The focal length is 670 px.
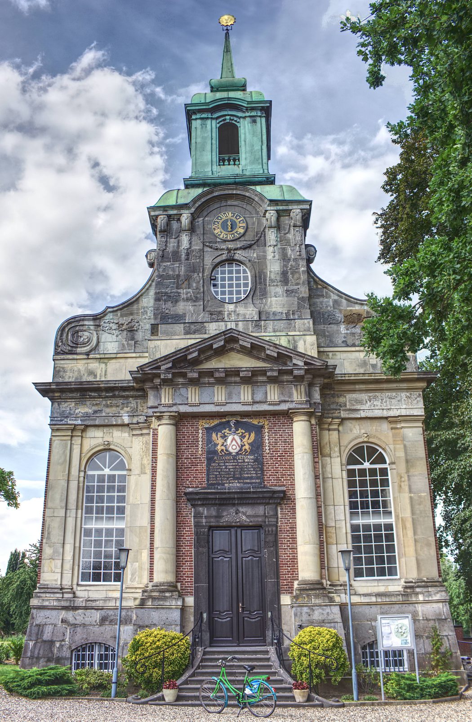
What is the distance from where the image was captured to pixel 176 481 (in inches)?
645

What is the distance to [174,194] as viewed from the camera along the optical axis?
782 inches

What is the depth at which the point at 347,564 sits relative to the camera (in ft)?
46.6

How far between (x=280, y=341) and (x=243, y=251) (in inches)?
115

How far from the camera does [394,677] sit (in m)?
13.7

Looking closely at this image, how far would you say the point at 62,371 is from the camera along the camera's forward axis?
17938 mm

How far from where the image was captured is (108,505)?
1708 centimetres

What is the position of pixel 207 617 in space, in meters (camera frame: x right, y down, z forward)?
(-0.66, 5.85, 15.30)

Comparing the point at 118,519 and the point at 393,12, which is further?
the point at 118,519

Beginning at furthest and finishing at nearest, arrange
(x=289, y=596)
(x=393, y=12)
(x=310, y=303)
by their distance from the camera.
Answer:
(x=310, y=303)
(x=289, y=596)
(x=393, y=12)

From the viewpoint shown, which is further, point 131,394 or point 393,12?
point 131,394

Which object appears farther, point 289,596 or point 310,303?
point 310,303

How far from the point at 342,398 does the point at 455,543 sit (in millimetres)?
8005

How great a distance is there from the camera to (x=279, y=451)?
1659 cm

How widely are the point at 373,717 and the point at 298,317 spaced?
9637 mm

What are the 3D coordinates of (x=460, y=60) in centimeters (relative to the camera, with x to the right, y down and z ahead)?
(346, -463, 1034)

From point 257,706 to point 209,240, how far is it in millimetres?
11789

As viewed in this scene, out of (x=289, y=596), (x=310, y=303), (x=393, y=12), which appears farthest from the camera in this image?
(x=310, y=303)

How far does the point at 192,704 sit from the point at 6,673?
426 centimetres

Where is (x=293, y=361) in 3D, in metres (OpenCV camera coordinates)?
(1.43, 0.02, 16.64)

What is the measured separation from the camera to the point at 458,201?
10938 mm

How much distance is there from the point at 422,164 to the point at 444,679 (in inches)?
514

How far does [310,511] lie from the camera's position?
15820 mm
